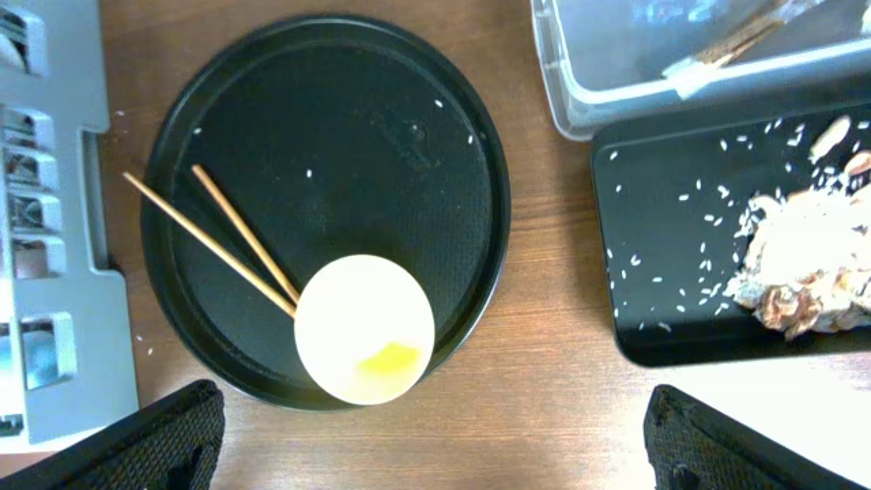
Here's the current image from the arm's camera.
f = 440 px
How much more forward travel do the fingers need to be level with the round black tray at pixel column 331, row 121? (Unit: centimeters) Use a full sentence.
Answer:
To be level with the round black tray at pixel column 331, row 121, the gripper must still advance 35.6cm.
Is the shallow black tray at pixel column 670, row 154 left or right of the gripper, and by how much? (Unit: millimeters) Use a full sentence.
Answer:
Centering the tool tip on the shallow black tray at pixel column 670, row 154 calls for a sideways translation of 192mm right.
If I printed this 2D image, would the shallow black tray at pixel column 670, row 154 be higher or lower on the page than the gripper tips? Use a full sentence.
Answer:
The shallow black tray at pixel column 670, row 154 is higher in the 2D image.
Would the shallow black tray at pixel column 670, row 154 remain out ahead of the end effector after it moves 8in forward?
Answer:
Yes
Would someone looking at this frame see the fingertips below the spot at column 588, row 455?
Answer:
No.
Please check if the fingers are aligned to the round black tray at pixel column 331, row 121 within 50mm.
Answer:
No
